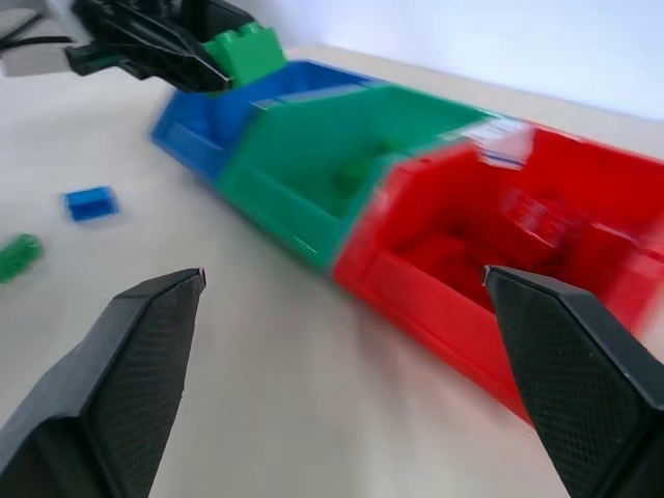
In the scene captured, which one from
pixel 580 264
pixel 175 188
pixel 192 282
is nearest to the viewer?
pixel 192 282

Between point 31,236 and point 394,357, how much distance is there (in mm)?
227

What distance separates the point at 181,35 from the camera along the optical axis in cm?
19.7

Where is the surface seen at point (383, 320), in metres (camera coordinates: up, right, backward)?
(-0.039, 0.031, -0.221)

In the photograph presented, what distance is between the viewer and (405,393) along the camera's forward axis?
18.3cm

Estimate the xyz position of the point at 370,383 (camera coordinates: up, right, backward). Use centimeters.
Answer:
(-6.2, 2.0, -18.7)

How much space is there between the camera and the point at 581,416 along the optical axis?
66 millimetres

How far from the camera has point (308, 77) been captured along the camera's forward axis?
0.410m

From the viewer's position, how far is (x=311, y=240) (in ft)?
0.732

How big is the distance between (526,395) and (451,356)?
3.48 inches

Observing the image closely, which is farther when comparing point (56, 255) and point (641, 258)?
point (56, 255)

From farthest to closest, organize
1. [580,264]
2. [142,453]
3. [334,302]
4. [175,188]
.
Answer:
[175,188] > [334,302] > [580,264] > [142,453]

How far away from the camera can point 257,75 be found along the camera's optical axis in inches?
8.20

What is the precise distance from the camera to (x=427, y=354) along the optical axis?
20.3cm

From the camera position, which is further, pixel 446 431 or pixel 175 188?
pixel 175 188

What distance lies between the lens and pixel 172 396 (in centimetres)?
7.9

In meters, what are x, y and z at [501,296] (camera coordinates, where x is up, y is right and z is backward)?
(-0.011, 0.040, -0.093)

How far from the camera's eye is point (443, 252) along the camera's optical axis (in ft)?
0.670

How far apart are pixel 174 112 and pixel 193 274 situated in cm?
29.6

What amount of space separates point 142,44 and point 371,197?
0.135 meters

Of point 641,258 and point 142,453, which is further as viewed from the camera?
point 641,258

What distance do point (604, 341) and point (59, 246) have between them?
0.294 m

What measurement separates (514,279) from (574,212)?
0.167 metres
